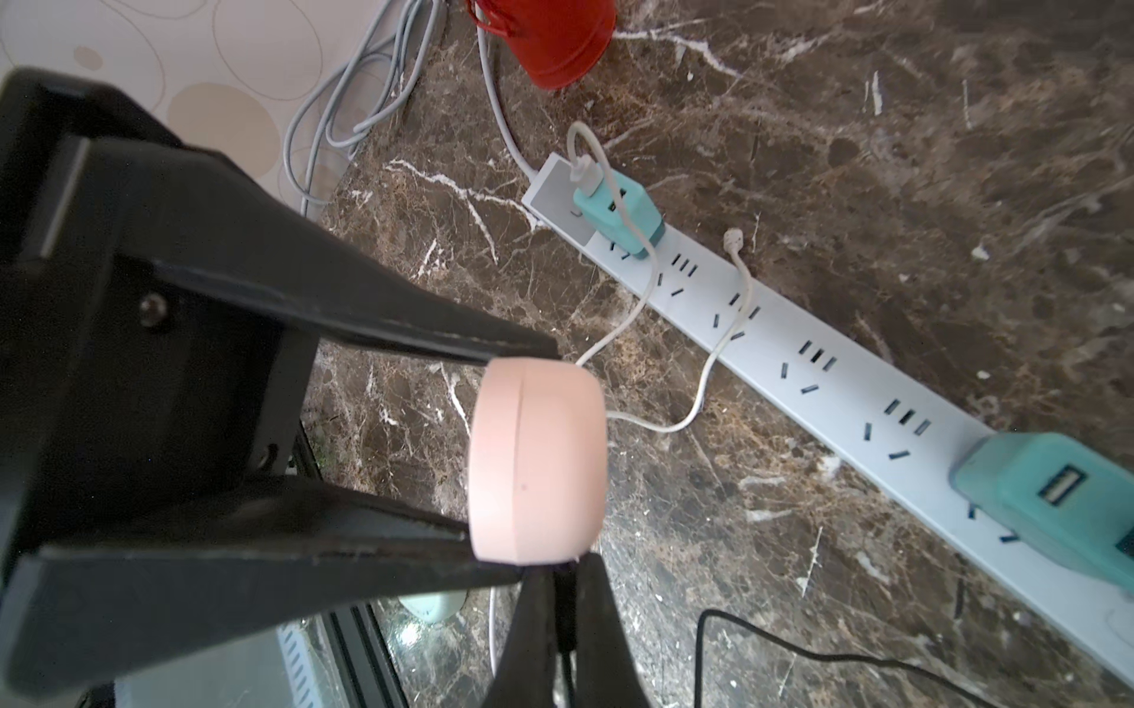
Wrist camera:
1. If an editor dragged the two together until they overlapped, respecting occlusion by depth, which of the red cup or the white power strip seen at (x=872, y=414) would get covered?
The red cup
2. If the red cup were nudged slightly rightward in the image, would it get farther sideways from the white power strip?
No
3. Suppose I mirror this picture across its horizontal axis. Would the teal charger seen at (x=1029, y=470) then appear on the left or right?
Right
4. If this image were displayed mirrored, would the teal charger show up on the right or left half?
Left
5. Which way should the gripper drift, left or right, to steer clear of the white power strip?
Left
